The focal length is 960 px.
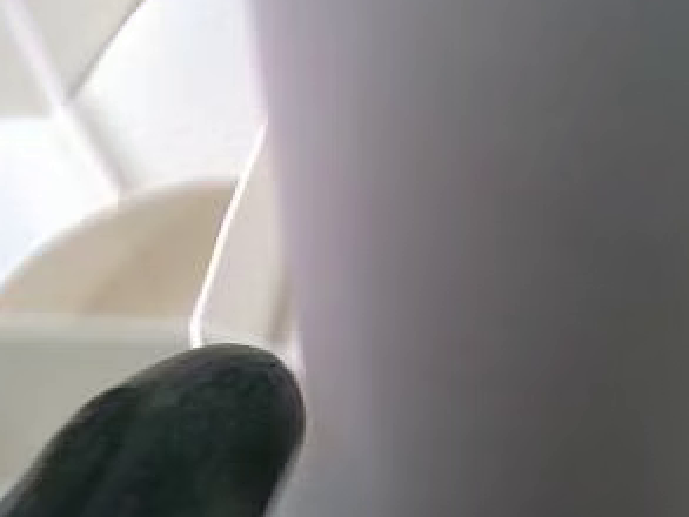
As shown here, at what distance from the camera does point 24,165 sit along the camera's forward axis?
0.23 metres

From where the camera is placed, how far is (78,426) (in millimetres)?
74

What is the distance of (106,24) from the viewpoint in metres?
0.27

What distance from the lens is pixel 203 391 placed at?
0.07 meters

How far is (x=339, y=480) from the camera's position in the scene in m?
0.07

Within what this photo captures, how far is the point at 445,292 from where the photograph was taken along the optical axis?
58 mm

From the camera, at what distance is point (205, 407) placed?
0.07m

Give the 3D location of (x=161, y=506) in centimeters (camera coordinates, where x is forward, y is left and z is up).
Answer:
(6.8, 1.2, -1.7)

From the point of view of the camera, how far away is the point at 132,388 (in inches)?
3.04

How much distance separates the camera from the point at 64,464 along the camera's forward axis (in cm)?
7.0

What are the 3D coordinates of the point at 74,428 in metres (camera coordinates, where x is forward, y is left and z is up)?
(0.074, 0.020, -0.013)
